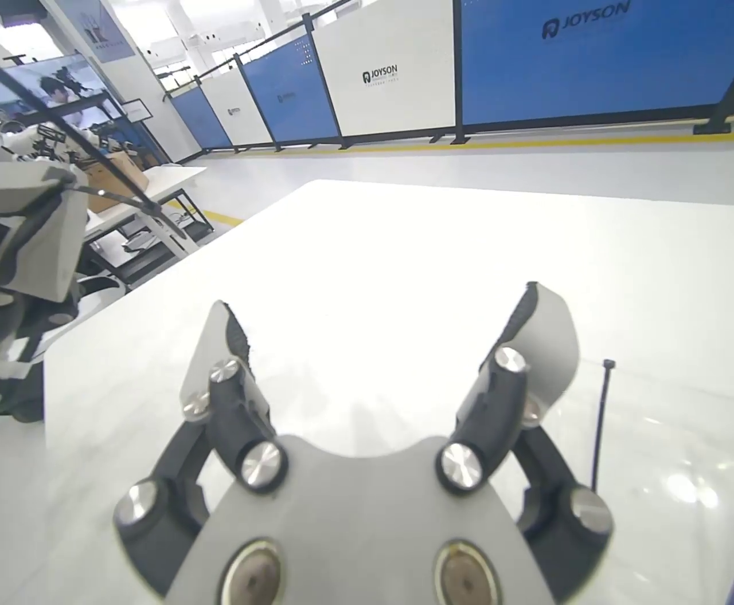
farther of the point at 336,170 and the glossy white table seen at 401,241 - The point at 336,170.
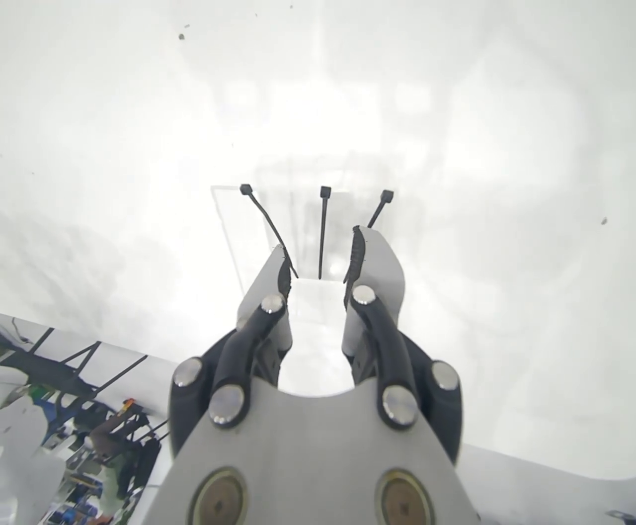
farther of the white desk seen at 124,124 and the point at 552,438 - The point at 552,438.
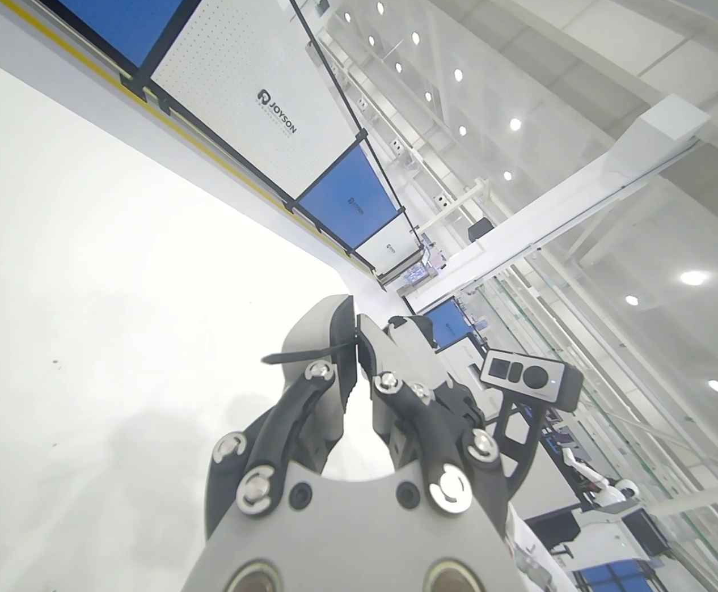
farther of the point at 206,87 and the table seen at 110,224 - The point at 206,87.
